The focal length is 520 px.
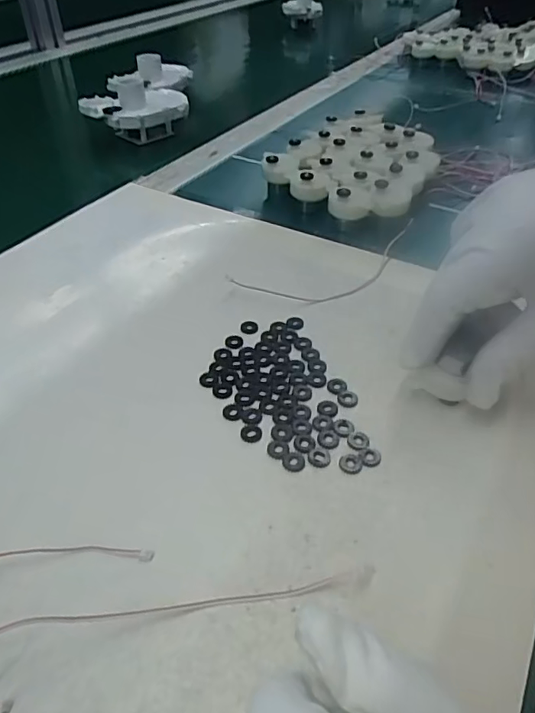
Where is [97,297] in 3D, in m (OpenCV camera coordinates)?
(-0.119, -0.042, 0.365)

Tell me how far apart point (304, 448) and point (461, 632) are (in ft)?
0.325

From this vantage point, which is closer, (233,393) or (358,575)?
(358,575)

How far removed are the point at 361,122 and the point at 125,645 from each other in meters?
0.472

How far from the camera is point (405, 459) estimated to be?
0.247m

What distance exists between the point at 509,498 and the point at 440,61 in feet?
2.241

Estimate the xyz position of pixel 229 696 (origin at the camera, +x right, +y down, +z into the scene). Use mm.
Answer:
(-13, 116, 177)

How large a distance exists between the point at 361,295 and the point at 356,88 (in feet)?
1.405

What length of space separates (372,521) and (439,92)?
0.600 metres

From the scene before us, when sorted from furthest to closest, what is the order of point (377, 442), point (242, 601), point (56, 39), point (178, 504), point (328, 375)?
point (56, 39)
point (328, 375)
point (377, 442)
point (178, 504)
point (242, 601)

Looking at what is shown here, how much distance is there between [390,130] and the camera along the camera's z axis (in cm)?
48.4

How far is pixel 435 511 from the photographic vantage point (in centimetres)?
22.8

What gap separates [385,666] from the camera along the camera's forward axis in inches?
5.79

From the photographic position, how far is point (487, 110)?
1.952ft

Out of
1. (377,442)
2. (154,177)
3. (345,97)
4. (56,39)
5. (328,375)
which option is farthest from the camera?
(56,39)

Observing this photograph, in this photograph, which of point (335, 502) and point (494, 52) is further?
point (494, 52)

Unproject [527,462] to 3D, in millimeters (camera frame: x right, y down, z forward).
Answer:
(121, 49, 241)

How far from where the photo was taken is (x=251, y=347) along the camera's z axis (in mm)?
305

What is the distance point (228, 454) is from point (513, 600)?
131 millimetres

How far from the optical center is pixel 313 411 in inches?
10.60

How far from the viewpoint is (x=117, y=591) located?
20.1 centimetres

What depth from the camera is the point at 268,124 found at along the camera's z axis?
57.9 centimetres

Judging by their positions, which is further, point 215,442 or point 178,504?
point 215,442
